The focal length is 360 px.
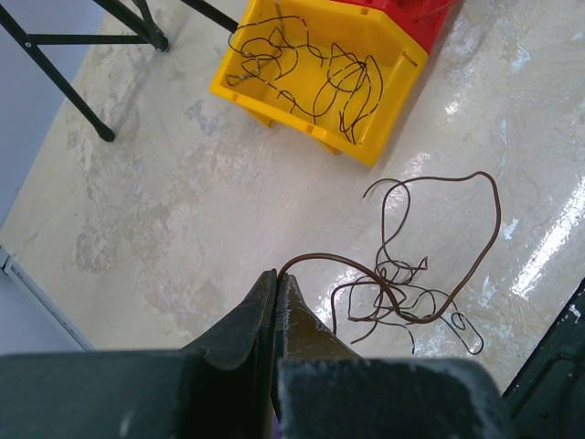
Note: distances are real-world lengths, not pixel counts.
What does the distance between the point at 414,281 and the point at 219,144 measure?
28.0cm

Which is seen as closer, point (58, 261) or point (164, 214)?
point (164, 214)

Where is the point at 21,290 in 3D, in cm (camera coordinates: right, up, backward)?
(-45.8, -11.2, -58.2)

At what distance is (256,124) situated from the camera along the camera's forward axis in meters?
0.43

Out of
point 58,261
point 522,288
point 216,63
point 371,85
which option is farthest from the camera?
point 58,261

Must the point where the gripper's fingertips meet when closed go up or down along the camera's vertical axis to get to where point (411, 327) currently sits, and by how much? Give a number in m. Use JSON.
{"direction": "down", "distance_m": 0.078}

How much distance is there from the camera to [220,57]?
0.46m

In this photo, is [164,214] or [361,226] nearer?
[361,226]

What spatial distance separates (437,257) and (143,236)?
1.206 feet

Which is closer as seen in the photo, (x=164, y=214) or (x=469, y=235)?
(x=469, y=235)

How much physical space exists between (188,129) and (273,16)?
0.586 ft

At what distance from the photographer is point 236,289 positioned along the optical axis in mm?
419

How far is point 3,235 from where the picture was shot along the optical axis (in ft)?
1.91

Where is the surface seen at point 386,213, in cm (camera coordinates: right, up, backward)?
(9.0, 0.9, -36.5)

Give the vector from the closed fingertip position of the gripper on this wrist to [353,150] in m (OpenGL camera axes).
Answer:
(0.059, 0.091, -0.182)

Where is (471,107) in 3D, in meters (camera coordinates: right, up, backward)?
(0.169, 0.112, -0.346)

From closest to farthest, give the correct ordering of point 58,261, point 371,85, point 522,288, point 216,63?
point 522,288, point 371,85, point 216,63, point 58,261

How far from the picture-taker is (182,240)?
45.2 cm

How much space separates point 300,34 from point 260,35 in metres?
0.05

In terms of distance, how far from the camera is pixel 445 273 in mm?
340

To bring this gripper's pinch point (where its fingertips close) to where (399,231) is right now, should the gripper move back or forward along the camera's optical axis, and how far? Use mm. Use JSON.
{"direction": "forward", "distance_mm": 211}

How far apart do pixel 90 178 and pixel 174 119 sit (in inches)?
6.48

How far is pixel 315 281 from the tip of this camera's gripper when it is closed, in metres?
0.24

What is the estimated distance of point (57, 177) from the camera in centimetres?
54.9

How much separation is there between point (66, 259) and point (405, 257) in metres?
0.48

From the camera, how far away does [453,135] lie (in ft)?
1.14

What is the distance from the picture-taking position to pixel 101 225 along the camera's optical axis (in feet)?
1.66
